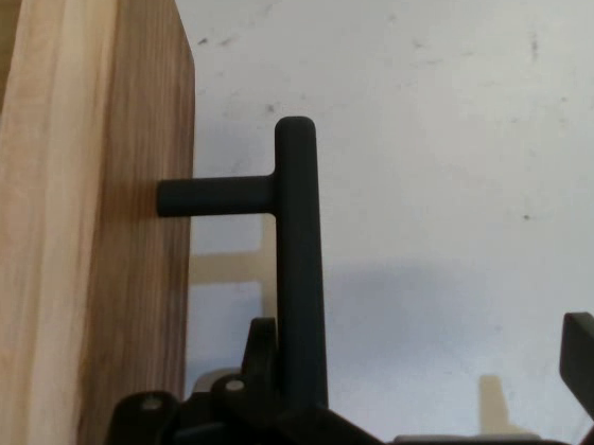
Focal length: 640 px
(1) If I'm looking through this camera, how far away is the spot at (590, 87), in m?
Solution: 0.297 meters
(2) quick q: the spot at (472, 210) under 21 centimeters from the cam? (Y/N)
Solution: N
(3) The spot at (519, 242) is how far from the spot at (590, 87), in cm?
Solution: 8.6 centimeters
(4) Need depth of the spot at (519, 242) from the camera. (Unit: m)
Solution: 0.270 meters
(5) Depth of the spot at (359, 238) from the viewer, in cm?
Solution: 27.6 centimeters
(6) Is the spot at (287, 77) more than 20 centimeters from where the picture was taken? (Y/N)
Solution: Y
